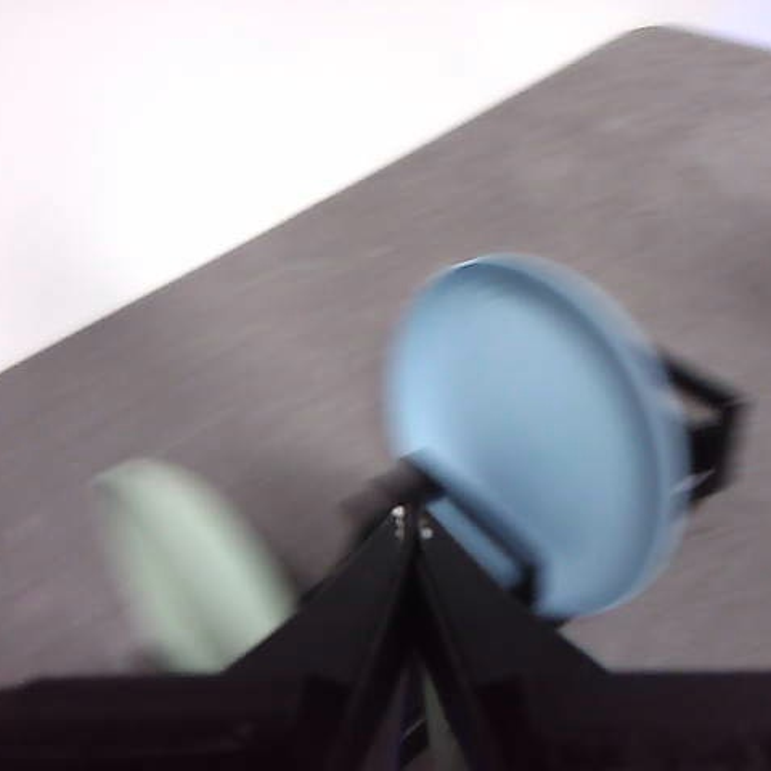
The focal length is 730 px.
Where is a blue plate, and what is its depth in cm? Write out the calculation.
Location: (530, 397)
Edge pixels: (425, 289), (667, 558)
Size in pixels = sqrt((667 - 425)^2 + (558 - 289)^2) = 362 px
Actual size: about 20.2 cm
Distance from the camera = focal length * actual size / size in pixels = 730 * 20.2 / 362 = 40.7 cm
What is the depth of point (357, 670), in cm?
7.9
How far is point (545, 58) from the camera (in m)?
0.920
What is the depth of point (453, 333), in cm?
43.9
